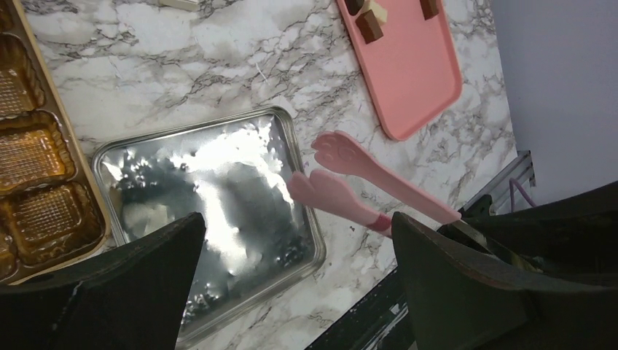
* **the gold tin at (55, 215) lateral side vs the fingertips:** left
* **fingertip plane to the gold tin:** 1.6 inches
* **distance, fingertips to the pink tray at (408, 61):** 15.7 inches
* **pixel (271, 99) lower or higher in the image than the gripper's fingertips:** higher
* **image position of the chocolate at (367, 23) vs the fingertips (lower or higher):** higher
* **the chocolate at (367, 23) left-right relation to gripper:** right
